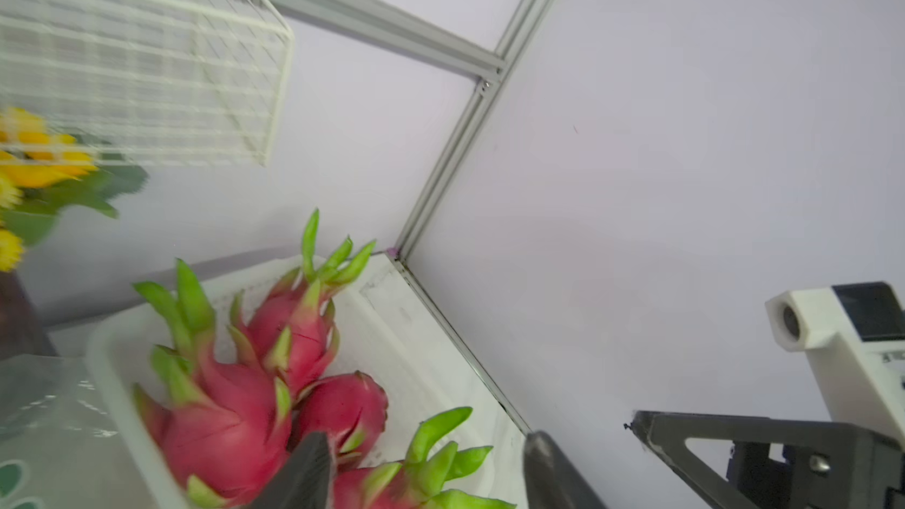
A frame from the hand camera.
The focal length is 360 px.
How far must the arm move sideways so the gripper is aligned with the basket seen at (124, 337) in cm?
Left by 28.3 cm.
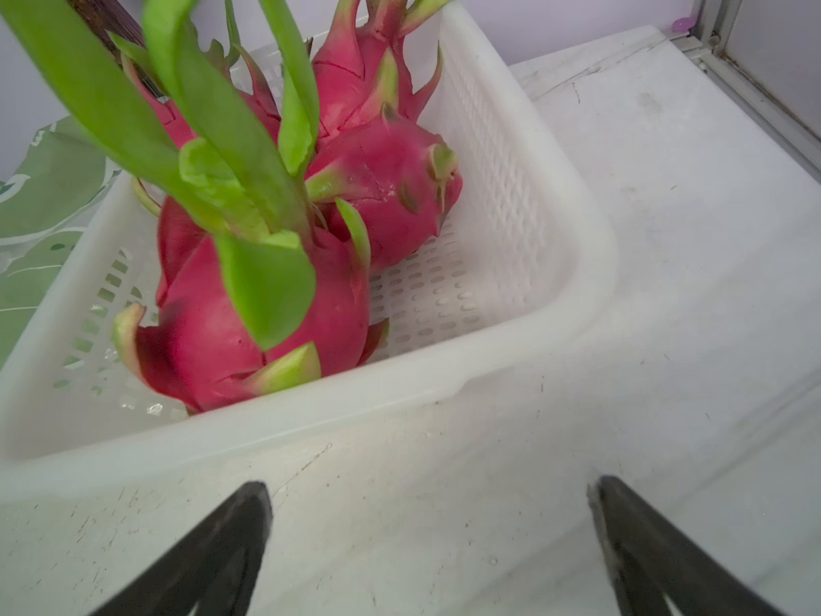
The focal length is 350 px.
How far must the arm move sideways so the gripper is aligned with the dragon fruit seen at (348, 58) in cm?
Left by 5.9 cm.
